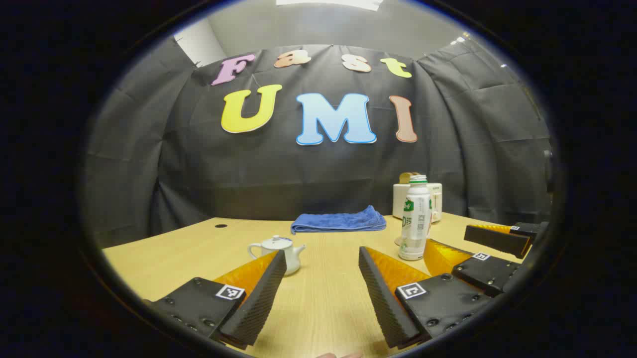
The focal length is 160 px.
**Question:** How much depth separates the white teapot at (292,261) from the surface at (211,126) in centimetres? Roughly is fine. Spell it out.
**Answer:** forty centimetres

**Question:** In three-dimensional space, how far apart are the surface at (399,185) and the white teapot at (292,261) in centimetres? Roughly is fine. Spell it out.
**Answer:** fifty-six centimetres

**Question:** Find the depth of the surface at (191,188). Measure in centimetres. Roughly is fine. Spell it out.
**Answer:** sixty-six centimetres

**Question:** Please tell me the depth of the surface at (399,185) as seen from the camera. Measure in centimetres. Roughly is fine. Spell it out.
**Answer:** sixty-four centimetres

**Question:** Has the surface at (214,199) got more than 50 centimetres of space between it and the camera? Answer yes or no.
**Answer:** yes

